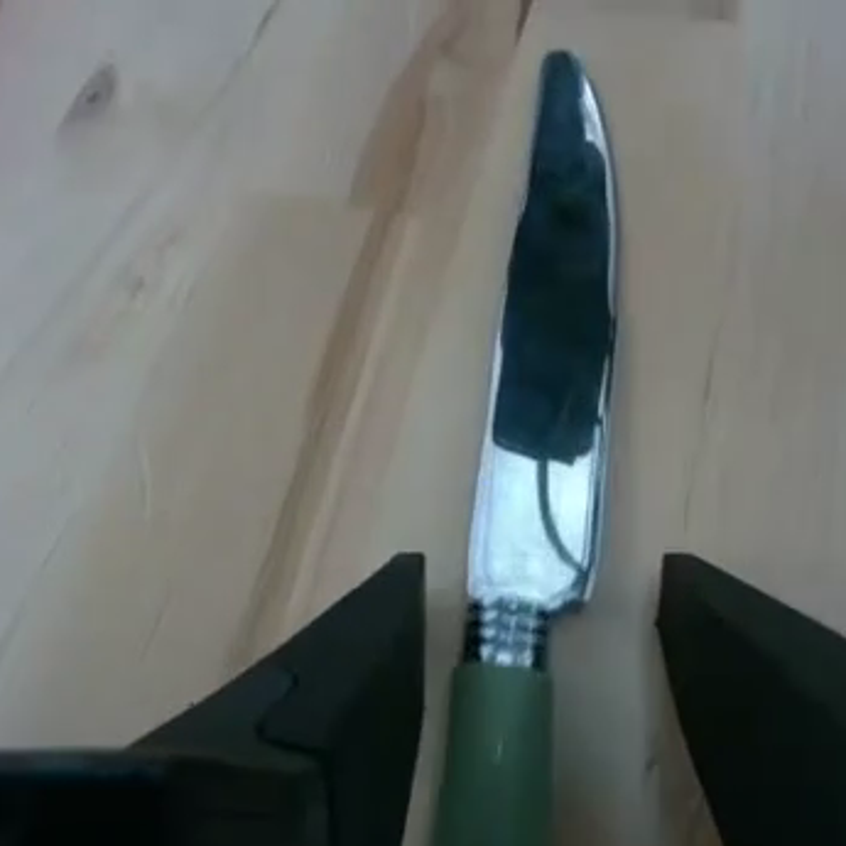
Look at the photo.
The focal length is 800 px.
1. In the image, going from the blade to the green handle, is the direction up or down?
down
2. How should the knife located at <535, 528> be displaced, using the camera's left/right, up/down and forward/back directions, so that it sits where the green handle located at <494, 810> is?
0.5 centimeters to the left, 2.9 centimeters down, 1.1 centimeters back
